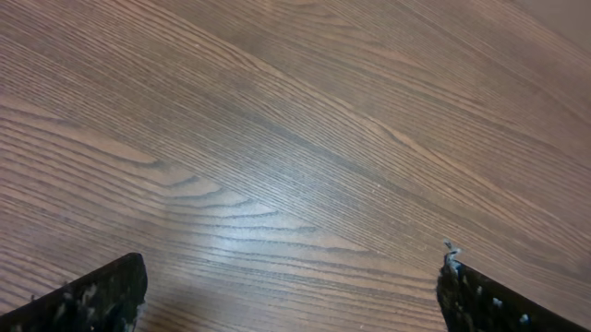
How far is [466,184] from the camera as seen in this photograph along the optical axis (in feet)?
1.383

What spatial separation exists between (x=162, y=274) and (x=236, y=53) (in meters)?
0.255

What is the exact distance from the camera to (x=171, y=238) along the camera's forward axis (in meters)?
0.290

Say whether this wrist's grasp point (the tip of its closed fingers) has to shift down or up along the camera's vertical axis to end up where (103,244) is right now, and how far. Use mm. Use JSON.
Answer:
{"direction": "down", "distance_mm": 38}

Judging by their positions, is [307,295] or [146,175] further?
[307,295]

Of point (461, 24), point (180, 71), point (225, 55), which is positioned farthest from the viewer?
point (461, 24)

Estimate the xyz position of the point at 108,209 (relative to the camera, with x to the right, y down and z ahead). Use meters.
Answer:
(-0.176, 0.040, 0.279)

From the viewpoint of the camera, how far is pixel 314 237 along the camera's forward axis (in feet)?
1.100

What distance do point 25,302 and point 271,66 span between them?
1.071 ft

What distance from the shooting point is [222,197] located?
1.029 feet

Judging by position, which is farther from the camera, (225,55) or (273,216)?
(225,55)

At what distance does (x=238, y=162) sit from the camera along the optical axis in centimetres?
32.7

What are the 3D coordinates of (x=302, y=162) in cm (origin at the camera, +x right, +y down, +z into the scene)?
(0.7, -0.5, 35.1)

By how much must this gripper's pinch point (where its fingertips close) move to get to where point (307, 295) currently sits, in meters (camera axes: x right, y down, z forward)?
(0.013, 0.104, 0.223)

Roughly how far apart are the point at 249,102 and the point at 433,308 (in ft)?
1.087

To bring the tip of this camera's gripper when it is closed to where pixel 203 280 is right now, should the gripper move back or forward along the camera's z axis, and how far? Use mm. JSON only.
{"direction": "forward", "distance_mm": 195}

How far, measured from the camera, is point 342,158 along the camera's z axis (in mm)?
369

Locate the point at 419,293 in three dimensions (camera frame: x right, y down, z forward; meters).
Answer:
(0.149, 0.154, 0.361)

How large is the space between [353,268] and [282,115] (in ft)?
0.641

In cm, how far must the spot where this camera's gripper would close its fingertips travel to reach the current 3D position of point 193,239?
22.8

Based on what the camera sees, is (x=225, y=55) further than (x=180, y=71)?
Yes

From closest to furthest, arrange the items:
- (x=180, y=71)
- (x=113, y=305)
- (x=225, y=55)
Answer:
1. (x=113, y=305)
2. (x=180, y=71)
3. (x=225, y=55)

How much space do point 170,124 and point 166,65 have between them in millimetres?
67

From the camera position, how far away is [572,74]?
566mm

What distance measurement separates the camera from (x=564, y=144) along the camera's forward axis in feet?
1.675

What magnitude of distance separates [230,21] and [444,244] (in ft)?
1.281

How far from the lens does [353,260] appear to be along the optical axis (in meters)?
0.344
